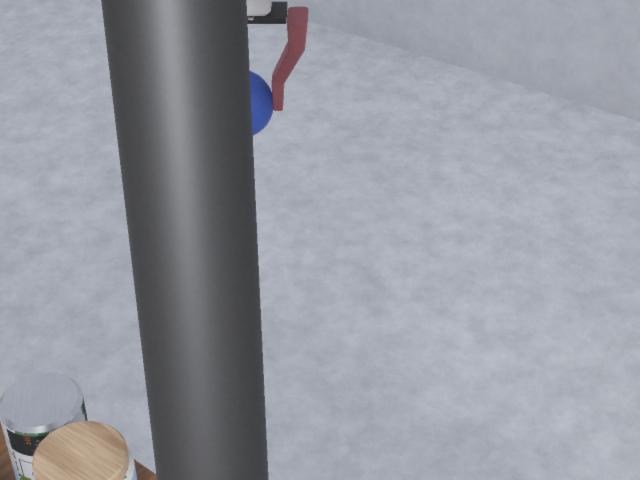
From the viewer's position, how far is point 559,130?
317.3cm

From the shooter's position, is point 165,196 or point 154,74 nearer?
point 154,74

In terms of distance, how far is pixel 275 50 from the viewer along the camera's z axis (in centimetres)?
354.5

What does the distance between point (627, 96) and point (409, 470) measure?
4.856 ft

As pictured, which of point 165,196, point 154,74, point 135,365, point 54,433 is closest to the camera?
point 154,74

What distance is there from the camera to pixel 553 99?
3.304 metres

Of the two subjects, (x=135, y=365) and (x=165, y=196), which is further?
(x=135, y=365)

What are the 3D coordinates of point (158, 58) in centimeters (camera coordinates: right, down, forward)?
(-5.3, -6.0, 36.7)

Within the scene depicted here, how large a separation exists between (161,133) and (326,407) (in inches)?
78.85

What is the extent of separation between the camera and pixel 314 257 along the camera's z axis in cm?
273.4

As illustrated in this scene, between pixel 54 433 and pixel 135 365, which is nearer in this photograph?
pixel 54 433

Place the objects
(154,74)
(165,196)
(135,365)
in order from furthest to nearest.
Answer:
1. (135,365)
2. (165,196)
3. (154,74)

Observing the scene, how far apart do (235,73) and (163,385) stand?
13.5 cm

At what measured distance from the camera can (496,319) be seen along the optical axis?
255.5 centimetres

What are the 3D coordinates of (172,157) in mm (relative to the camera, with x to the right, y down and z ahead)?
(-51, -29, 386)

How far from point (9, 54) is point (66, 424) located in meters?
2.776

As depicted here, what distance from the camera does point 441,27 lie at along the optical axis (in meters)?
3.418

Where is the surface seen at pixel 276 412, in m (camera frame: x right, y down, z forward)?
(-0.091, 0.361, 2.335)

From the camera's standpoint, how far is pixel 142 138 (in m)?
0.385

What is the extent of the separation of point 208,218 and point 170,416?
96mm

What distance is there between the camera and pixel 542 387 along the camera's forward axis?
2.387 m

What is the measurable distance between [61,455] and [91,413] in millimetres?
1467

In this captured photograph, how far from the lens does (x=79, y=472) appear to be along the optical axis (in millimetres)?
891
